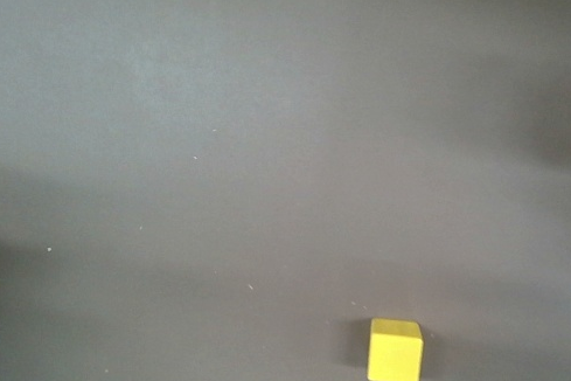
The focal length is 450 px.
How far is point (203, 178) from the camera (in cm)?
46.3
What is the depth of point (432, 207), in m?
0.460
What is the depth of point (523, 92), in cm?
43.9
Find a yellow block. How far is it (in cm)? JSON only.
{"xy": [396, 343], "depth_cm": 43.5}
